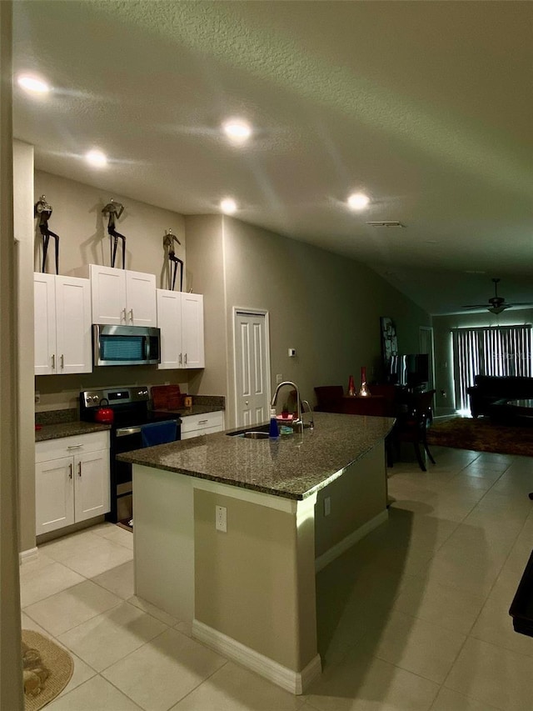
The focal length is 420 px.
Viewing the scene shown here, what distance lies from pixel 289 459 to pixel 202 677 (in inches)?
41.3

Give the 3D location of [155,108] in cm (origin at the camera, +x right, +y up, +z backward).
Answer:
(-69, 154, -263)

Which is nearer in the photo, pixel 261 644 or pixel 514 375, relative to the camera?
pixel 261 644

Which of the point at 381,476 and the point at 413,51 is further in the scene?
the point at 381,476

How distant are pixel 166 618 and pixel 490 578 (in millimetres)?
2041

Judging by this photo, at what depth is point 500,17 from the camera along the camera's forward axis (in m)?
1.86

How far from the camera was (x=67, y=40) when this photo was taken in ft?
6.73

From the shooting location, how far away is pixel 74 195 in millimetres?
3936

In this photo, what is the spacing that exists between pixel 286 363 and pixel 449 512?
273 cm

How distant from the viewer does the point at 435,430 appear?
8141 millimetres

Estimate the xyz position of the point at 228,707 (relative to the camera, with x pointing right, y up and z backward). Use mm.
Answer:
(-156, -1444, -1729)

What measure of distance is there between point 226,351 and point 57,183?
7.53ft

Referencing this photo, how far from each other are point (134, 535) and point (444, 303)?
9945mm

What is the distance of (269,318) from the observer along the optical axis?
5484 millimetres

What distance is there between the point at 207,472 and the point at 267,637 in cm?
77

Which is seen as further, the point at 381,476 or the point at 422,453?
the point at 422,453

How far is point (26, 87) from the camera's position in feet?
7.93

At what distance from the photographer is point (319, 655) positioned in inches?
76.9

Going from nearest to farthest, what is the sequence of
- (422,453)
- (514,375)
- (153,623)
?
(153,623) < (422,453) < (514,375)

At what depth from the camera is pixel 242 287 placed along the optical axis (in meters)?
5.05

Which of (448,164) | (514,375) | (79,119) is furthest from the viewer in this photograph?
(514,375)

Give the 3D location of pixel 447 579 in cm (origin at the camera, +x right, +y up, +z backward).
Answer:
(117, -144, -271)

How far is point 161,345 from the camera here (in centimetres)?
441
